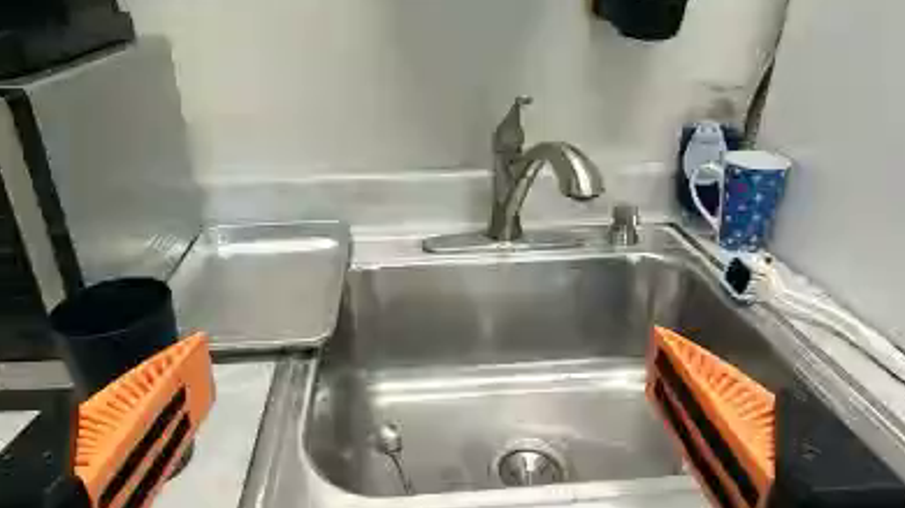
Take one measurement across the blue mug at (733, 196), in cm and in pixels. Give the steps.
Actual span ~ 14.9 cm
Edge pixels: (722, 246), (745, 151)
Span in the image = sqrt((745 - 722)**2 + (246 - 151)**2) = 98 px
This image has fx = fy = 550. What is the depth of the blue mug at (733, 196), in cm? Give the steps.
Distance from the camera = focal length * actual span / span in the image = 550 * 14.9 / 98 = 83.6 cm
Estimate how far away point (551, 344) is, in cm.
88.6
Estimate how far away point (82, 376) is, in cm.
42.5
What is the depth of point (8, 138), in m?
0.441
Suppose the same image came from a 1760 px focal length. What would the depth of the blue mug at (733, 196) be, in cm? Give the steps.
Distance from the camera = focal length * actual span / span in the image = 1760 * 14.9 / 98 = 267.6 cm
